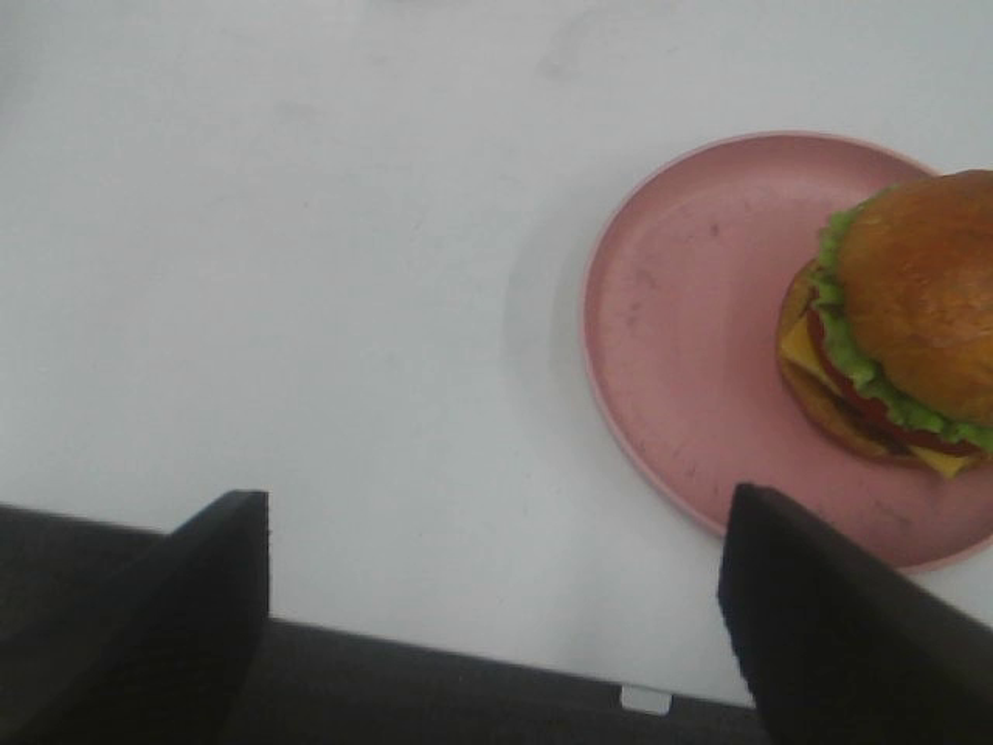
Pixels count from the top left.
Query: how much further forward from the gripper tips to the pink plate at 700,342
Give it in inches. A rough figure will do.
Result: 9
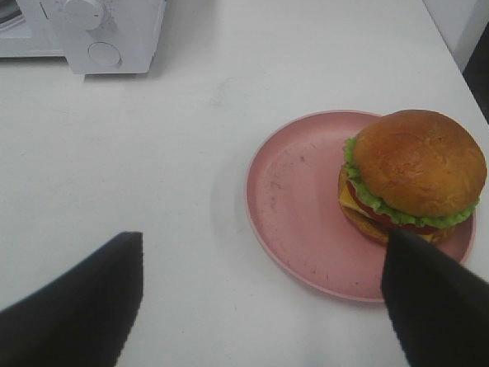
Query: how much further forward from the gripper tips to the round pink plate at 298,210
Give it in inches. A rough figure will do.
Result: 10
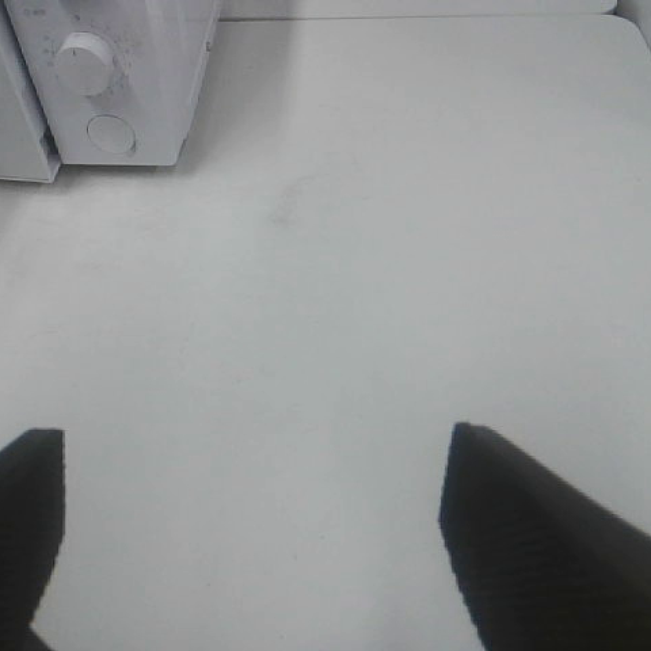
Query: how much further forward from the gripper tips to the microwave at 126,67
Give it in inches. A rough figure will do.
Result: 15
